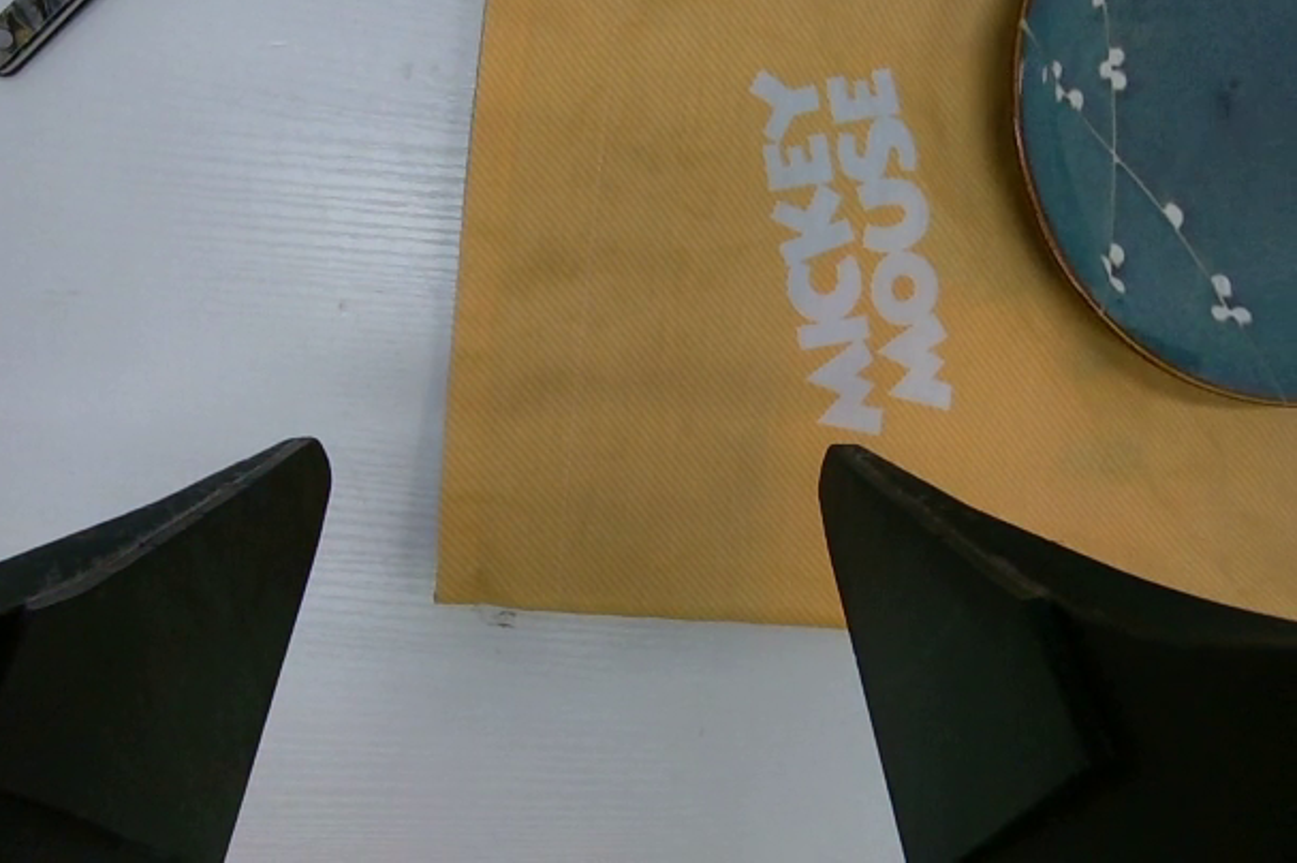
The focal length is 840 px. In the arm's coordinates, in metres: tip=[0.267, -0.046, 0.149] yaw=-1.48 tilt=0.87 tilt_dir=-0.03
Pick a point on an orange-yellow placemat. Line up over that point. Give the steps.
Orange-yellow placemat: pixel (753, 248)
Where the gripper would land: (535, 407)
Gap right in the image ≈ 0.073 m
Gap up in the image ≈ 0.054 m
Image right, in the arm's axes = (cos(yaw), sin(yaw)) = (cos(-1.48), sin(-1.48)) = (0.091, -0.996)
Image up, in the arm's axes = (-sin(yaw), cos(yaw)) = (0.996, 0.091)
Move = gap right * image right + gap up * image up = 0.073 * (0.091, -0.996) + 0.054 * (0.996, 0.091) = (0.060, -0.068) m
Goal = tip + move = (0.267, -0.046) + (0.060, -0.068) = (0.327, -0.114) m
Length of the move = sqrt(0.060^2 + (-0.068)^2) = 0.091 m
Lined up before the move (within 0.02 m)? 0.091 >= 0.02, so no
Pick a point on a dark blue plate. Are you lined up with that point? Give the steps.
Dark blue plate: pixel (1157, 39)
Where the gripper would land: (535, 407)
Gap right in the image ≈ 0.218 m
Gap up in the image ≈ 0.129 m
Image right, in the arm's axes = (cos(yaw), sin(yaw)) = (cos(-1.48), sin(-1.48)) = (0.091, -0.996)
Image up, in the arm's axes = (-sin(yaw), cos(yaw)) = (0.996, 0.091)
Move = gap right * image right + gap up * image up = 0.218 * (0.091, -0.996) + 0.129 * (0.996, 0.091) = (0.148, -0.205) m
Goal = tip + move = (0.267, -0.046) + (0.148, -0.205) = (0.415, -0.251) m
Length of the move = sqrt(0.148^2 + (-0.205)^2) = 0.253 m
Lined up (within 0.02 m)? 0.253 >= 0.02, so no
